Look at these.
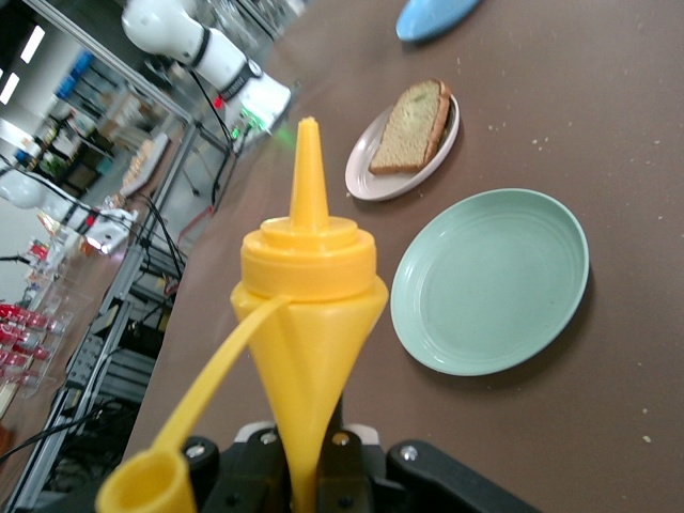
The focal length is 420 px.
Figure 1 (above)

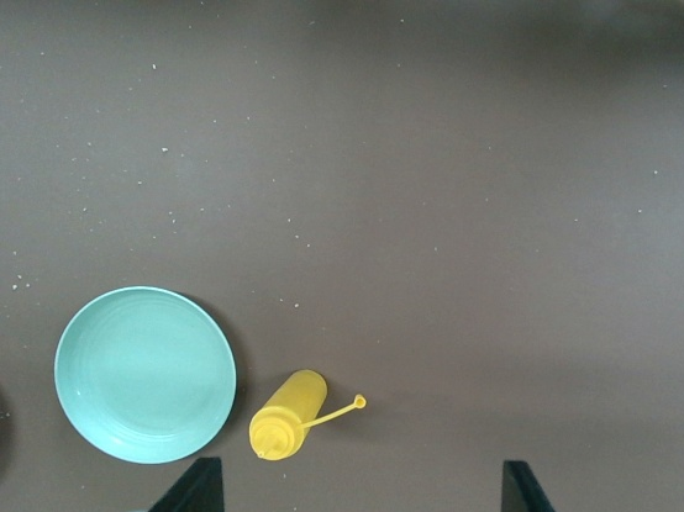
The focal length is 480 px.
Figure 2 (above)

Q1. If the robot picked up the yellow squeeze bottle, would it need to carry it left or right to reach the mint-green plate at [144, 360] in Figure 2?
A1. Left

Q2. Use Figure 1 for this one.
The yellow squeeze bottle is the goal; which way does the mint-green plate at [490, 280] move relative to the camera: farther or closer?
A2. Closer

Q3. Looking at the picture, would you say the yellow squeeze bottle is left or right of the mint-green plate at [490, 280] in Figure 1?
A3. Left

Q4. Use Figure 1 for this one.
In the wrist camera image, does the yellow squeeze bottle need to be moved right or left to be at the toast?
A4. Right

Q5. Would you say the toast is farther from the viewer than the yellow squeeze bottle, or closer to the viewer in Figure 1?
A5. Farther

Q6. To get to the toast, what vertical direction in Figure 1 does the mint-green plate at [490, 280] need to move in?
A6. Up

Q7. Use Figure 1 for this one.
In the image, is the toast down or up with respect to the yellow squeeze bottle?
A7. Up

